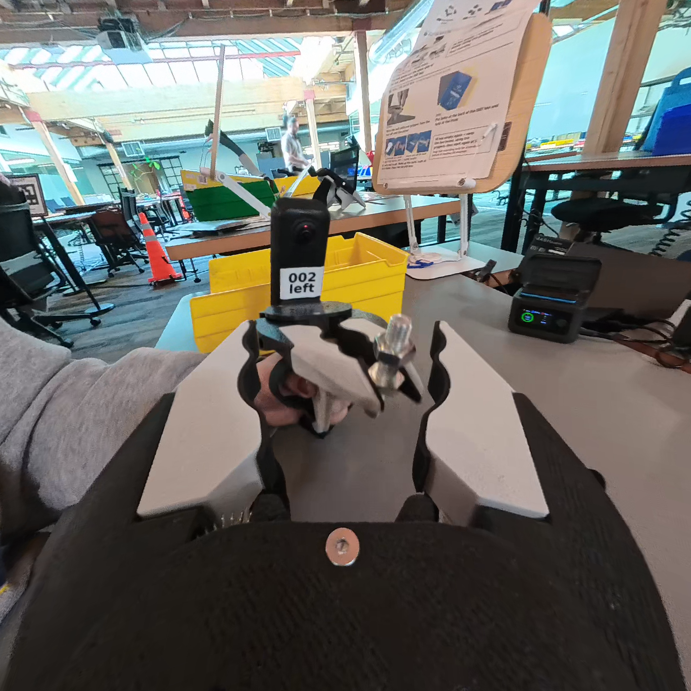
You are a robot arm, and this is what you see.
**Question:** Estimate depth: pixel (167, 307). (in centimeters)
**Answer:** 258.8 centimeters

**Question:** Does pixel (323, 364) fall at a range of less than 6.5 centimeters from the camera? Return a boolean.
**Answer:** false

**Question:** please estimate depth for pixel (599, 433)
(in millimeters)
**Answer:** 243 millimeters

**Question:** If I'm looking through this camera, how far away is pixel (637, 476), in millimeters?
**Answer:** 209 millimeters

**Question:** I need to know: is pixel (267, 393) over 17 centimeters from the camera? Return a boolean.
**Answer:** true

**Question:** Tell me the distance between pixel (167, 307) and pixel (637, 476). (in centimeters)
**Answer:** 301.4 centimeters

